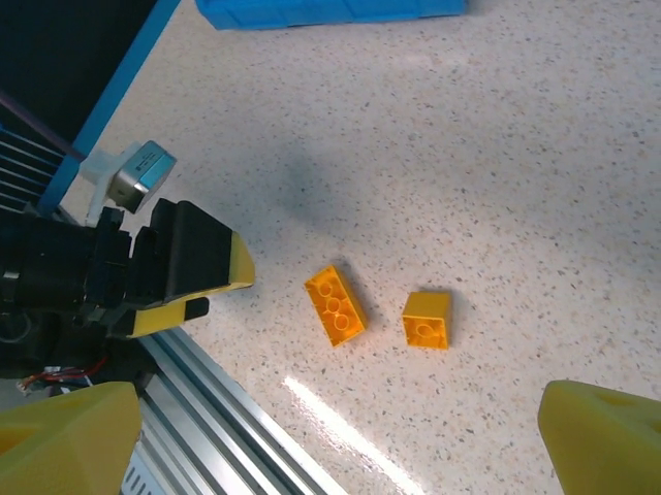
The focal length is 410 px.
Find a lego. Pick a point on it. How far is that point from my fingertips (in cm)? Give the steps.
Where the fingertips would meet: pixel (338, 401), depth: about 9.3 cm
Lego: pixel (343, 317), depth: about 33.1 cm
Ahead = object depth - fingertip depth = 33.1 - 9.3 = 23.8 cm
Right of the fingertips: about 0.8 cm
Down from the fingertips: about 1.9 cm
Distance = sqrt(ahead^2 + right^2 + down^2) = sqrt(23.8^2 + 0.8^2 + 1.9^2) = 23.9 cm
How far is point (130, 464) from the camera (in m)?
0.414
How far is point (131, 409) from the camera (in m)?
0.091
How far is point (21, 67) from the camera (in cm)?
55.8
